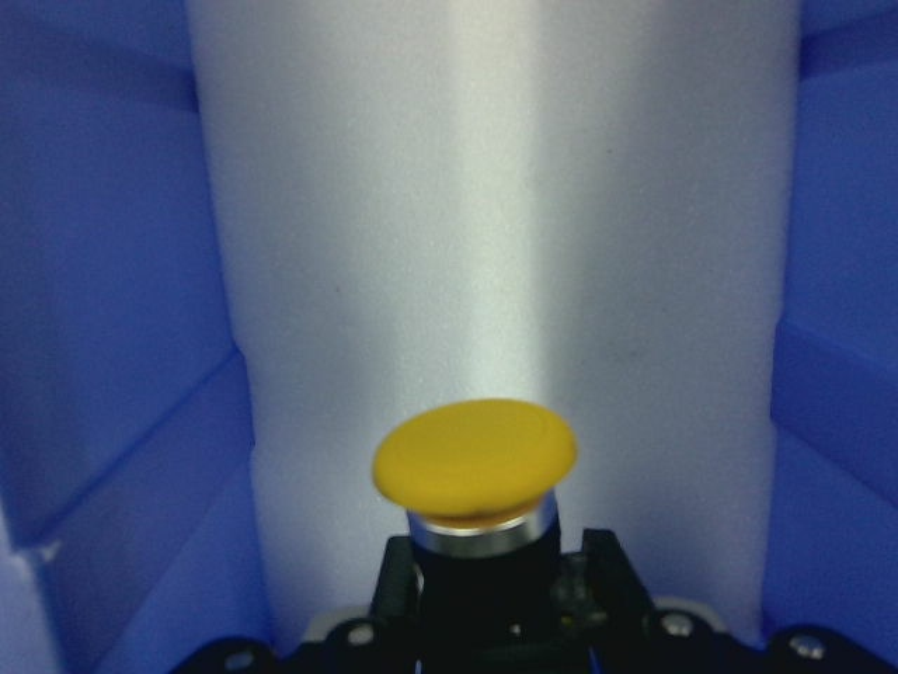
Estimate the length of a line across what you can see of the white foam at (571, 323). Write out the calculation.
Real size ≈ 17.0 cm
Edge pixels: (235, 323), (773, 323)
Apparent size = 773 − 235 = 538 px
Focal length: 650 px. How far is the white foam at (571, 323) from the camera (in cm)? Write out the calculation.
Distance from the camera = focal length × real size ÷ apparent size = 650 × 17.0 ÷ 538 = 20.5 cm
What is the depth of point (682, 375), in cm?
21.2
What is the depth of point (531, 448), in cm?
13.3
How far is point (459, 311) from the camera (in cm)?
20.5
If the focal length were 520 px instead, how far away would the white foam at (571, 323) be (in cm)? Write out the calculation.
Distance from the camera = focal length × real size ÷ apparent size = 520 × 17.0 ÷ 538 = 16.4 cm
